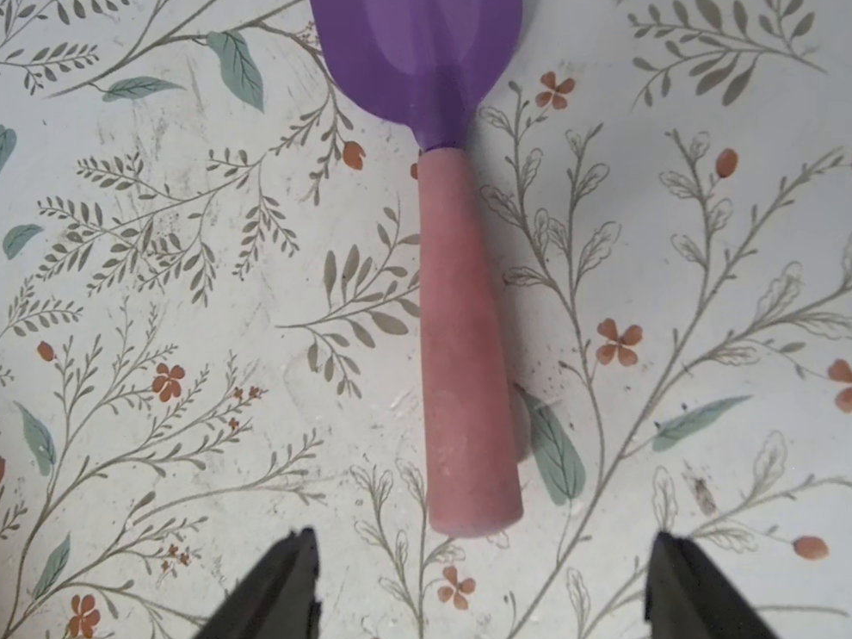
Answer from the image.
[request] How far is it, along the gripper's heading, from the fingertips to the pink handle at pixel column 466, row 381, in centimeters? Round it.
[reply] 6
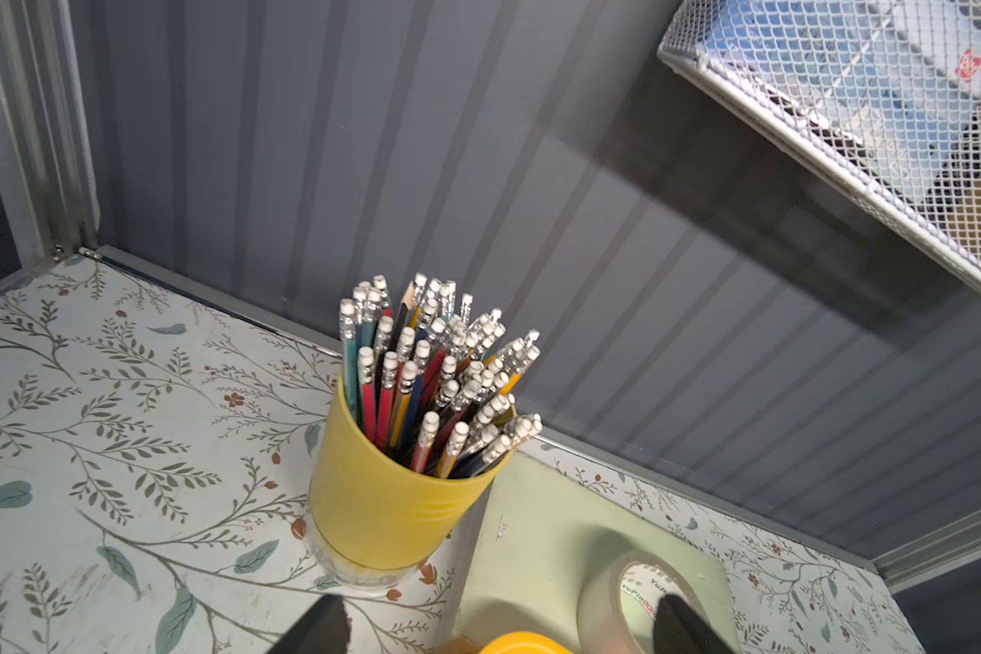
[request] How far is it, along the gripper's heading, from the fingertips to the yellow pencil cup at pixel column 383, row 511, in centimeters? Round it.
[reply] 12
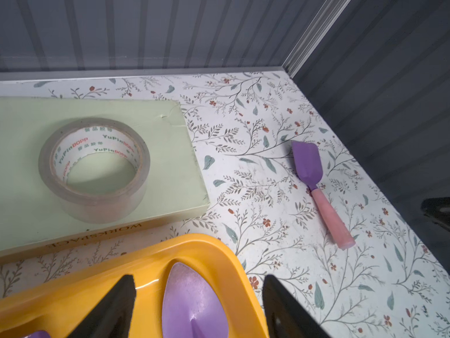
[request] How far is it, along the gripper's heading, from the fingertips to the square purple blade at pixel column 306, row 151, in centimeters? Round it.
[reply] 31
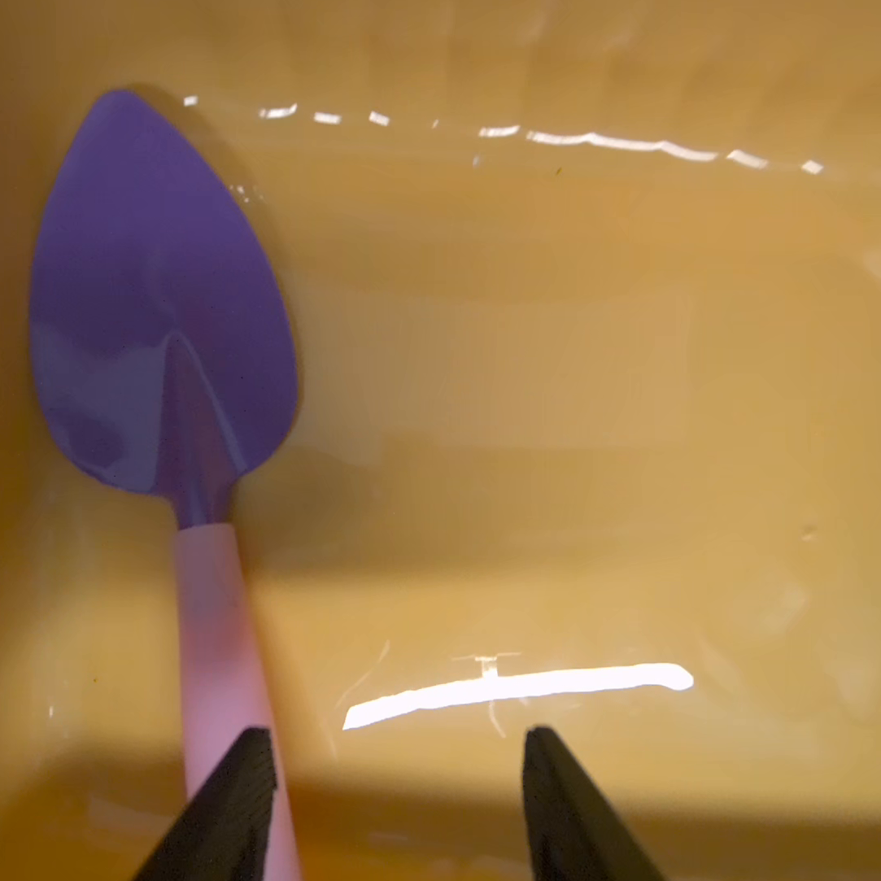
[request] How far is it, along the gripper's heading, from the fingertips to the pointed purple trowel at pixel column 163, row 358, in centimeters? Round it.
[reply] 9
